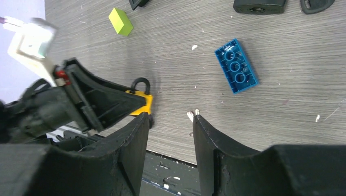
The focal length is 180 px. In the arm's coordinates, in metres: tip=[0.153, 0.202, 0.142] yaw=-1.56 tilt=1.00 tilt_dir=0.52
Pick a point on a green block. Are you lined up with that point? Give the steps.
Green block: pixel (120, 21)
Where the gripper would land if lowered vertically: (227, 106)
Error right in the picture ≈ -0.202 m
Error up in the picture ≈ 0.155 m
Picture right, in the arm's axes = (cos(yaw), sin(yaw)) = (cos(-1.56), sin(-1.56)) = (0.011, -1.000)
Picture up, in the arm's axes = (-sin(yaw), cos(yaw)) = (1.000, 0.011)
Move = error right × picture right + error up × picture up = -0.202 × (0.011, -1.000) + 0.155 × (1.000, 0.011) = (0.153, 0.204) m
New position = tip + move = (0.153, 0.202) + (0.153, 0.204) = (0.306, 0.406) m
Distance to move = √(0.153² + 0.204²) = 0.255 m
Lined up (within 0.02 m)? 0.255 ≥ 0.02, so no
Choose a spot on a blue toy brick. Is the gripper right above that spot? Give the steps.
Blue toy brick: pixel (236, 65)
Where the gripper would land if lowered vertically: (227, 106)
Error right in the picture ≈ 0.016 m
Error up in the picture ≈ 0.057 m
Picture right, in the arm's axes = (cos(yaw), sin(yaw)) = (cos(-1.56), sin(-1.56)) = (0.011, -1.000)
Picture up, in the arm's axes = (-sin(yaw), cos(yaw)) = (1.000, 0.011)
Move = error right × picture right + error up × picture up = 0.016 × (0.011, -1.000) + 0.057 × (1.000, 0.011) = (0.057, -0.015) m
New position = tip + move = (0.153, 0.202) + (0.057, -0.015) = (0.210, 0.187) m
Distance to move = √(0.057² + (-0.015)²) = 0.059 m
Lined up (within 0.02 m)? 0.059 ≥ 0.02, so no
